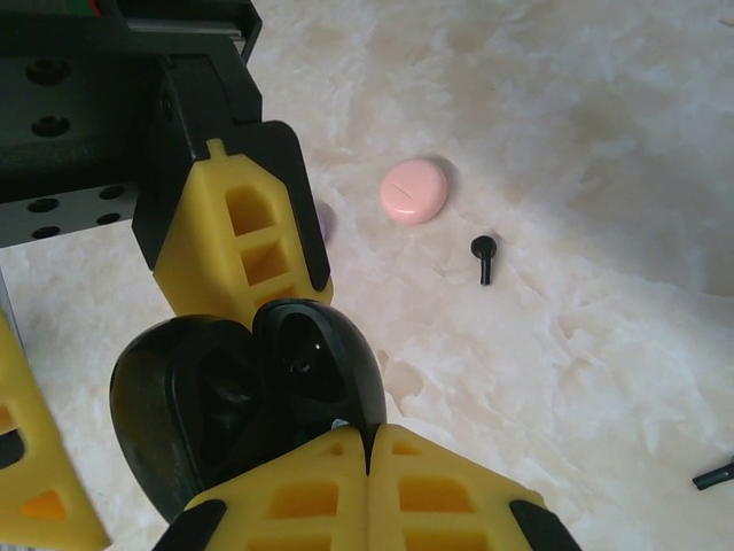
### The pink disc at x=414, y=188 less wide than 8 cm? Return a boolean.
true

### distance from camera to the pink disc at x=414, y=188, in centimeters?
31

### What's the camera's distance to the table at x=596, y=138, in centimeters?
29

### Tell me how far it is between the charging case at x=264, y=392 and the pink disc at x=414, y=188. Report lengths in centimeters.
25

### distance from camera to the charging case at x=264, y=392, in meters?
0.09

